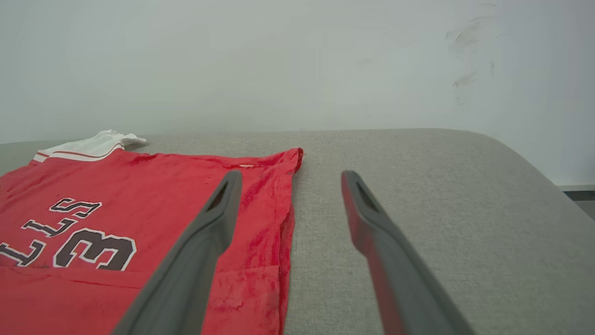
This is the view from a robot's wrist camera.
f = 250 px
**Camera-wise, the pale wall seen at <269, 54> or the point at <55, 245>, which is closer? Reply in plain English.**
Of the point at <55, 245> and the pale wall seen at <269, 54>, the one nearer the lens is the point at <55, 245>.

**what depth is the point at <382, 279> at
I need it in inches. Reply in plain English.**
Relative to the camera, the point at <382, 279> sits at a depth of 2.8 in.

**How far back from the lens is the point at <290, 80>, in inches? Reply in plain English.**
The point at <290, 80> lies at roughly 21.7 in from the camera.

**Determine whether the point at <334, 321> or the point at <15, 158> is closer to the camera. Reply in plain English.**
In the depth comparison of the point at <334, 321> and the point at <15, 158>, the closer one is the point at <334, 321>.

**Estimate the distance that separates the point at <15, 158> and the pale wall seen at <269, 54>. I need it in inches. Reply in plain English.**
In the real scene, the point at <15, 158> and the pale wall seen at <269, 54> are separated by 20.1 in, point to point.

